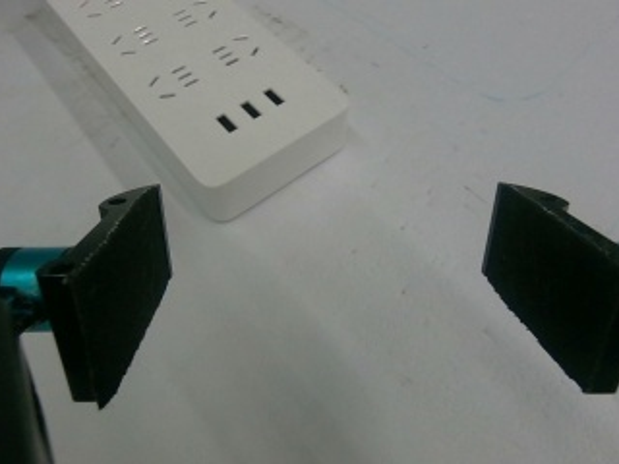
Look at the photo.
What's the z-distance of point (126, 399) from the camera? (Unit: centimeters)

16.3 centimeters.

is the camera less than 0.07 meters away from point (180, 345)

No.

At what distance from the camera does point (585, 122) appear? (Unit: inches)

9.7 inches.

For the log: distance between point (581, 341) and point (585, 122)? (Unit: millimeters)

213 millimeters.

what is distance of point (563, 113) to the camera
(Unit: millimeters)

249 millimeters.

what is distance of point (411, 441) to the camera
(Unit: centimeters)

15.9 centimeters.

